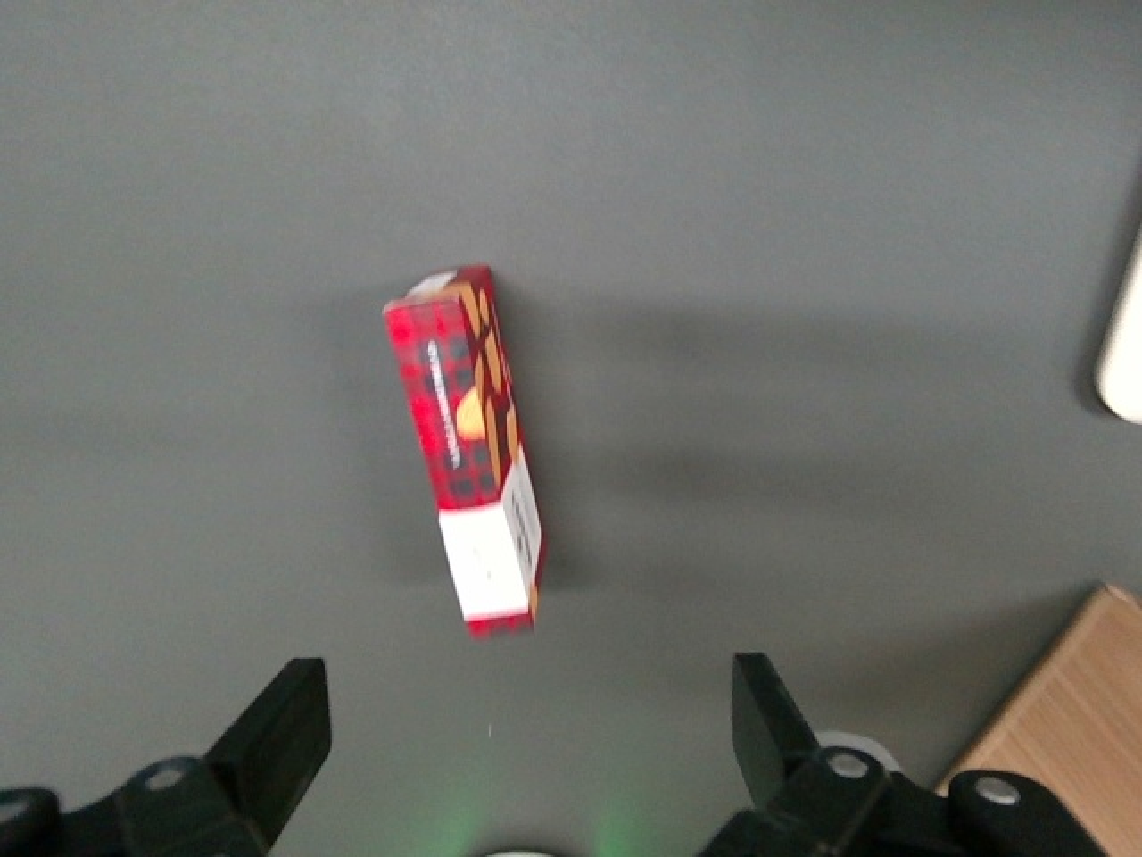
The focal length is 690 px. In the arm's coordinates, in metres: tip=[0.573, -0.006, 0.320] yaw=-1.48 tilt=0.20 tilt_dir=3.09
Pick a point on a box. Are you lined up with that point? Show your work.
Box: at (446, 338)
Where the gripper would land: (568, 344)
Error right in the picture ≈ -0.060 m
Error up in the picture ≈ 0.028 m
Picture right, in the arm's axes = (cos(yaw), sin(yaw)) = (cos(-1.48), sin(-1.48)) = (0.091, -0.996)
Picture up, in the arm's axes = (-sin(yaw), cos(yaw)) = (0.996, 0.091)
Move = error right * picture right + error up * picture up = -0.060 * (0.091, -0.996) + 0.028 * (0.996, 0.091) = (0.022, 0.062) m
New position = tip + move = (0.573, -0.006) + (0.022, 0.062) = (0.595, 0.056) m
Distance to move = sqrt(0.022^2 + 0.062^2) = 0.066 m
Lined up (within 0.02 m)? 0.066 >= 0.02, so no
